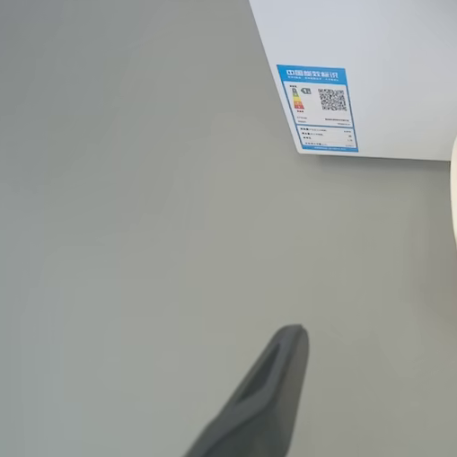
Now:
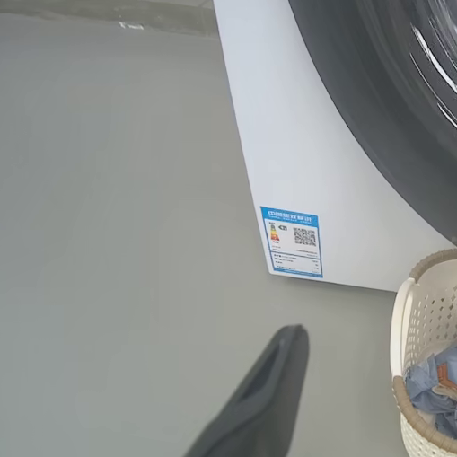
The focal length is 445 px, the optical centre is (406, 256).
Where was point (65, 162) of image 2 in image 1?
[62, 58]
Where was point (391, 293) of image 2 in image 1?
[441, 160]
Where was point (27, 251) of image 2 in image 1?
[41, 157]
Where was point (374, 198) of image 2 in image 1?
[412, 37]
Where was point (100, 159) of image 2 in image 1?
[97, 50]
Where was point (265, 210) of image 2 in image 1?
[282, 70]
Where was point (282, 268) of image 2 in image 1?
[311, 144]
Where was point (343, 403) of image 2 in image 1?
[397, 284]
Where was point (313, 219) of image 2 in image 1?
[340, 74]
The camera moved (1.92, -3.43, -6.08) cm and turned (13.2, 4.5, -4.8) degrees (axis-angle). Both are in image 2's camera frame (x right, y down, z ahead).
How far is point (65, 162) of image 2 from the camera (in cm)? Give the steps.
Match in image 1: (62, 58)
Lens distortion: too large to triangulate
Depth ≈ 71.8 cm
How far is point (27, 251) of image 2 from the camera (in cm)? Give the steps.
Match in image 1: (41, 157)
Lens distortion: too large to triangulate
Depth ≈ 58.7 cm
